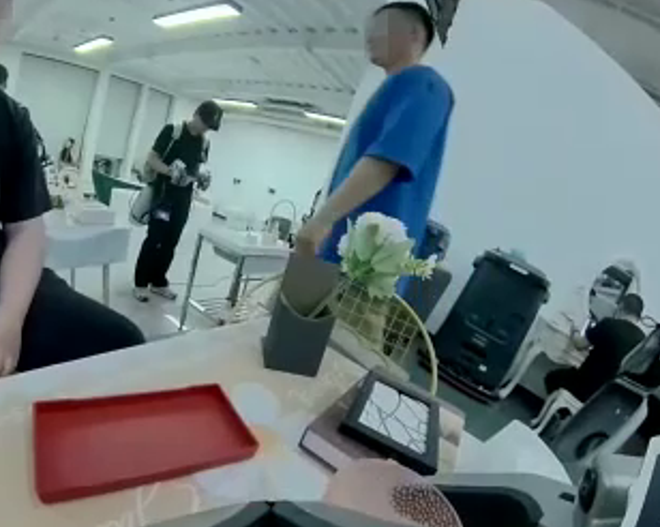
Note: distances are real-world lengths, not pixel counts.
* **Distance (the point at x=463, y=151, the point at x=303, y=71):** 252.3 cm.
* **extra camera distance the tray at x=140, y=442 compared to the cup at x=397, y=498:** 6.6 cm.
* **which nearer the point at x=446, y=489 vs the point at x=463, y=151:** The point at x=446, y=489.
